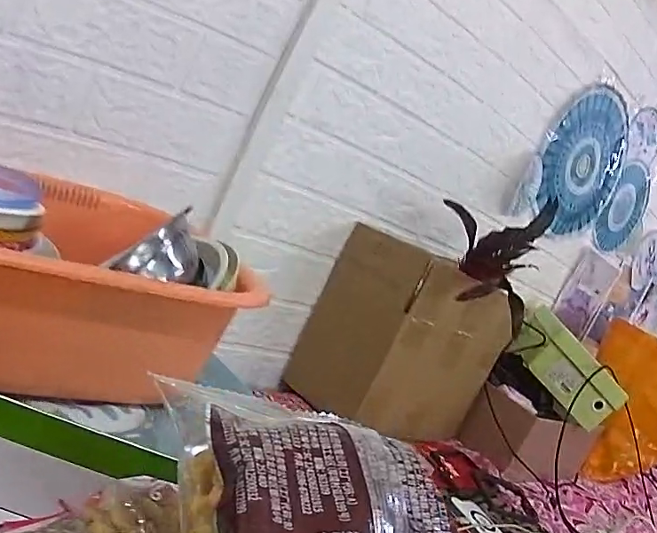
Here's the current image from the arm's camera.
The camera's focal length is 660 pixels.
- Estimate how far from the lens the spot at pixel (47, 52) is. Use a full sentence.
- Judging by eye, the spot at pixel (47, 52) is 22.0in from the camera.
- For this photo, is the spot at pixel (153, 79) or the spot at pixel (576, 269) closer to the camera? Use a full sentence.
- The nearer to the camera, of the spot at pixel (153, 79) and the spot at pixel (576, 269), is the spot at pixel (153, 79).
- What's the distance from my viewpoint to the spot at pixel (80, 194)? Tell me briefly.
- The spot at pixel (80, 194) is at a depth of 24.2in.
